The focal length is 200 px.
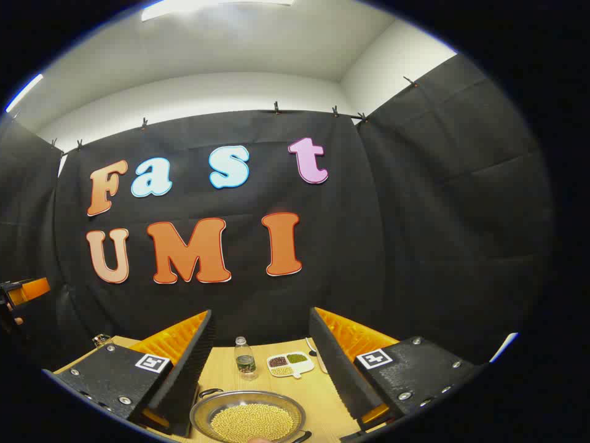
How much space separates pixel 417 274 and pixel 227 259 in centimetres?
85.2

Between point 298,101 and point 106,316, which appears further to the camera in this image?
point 298,101

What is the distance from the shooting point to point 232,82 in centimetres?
108.5

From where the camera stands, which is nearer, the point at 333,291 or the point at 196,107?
the point at 333,291

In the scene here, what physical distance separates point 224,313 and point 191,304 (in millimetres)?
152

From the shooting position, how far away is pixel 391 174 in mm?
926

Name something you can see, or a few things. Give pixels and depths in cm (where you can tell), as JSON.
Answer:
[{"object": "divided dish", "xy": [291, 363], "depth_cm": 50.7}, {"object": "pot", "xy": [248, 419]}]

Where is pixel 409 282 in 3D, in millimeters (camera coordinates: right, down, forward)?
(551, 306, 769)

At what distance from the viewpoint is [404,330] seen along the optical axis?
0.692 m

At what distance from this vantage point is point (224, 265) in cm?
74.9

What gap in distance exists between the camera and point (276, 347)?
646 millimetres

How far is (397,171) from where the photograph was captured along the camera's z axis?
0.891 meters

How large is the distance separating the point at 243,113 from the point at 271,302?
3.556ft

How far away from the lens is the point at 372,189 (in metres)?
1.002

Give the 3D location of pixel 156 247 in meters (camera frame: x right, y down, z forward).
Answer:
(-0.553, 0.116, 0.642)

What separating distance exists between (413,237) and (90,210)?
4.950ft

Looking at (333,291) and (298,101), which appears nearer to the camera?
(333,291)

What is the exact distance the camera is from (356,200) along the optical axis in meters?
0.959
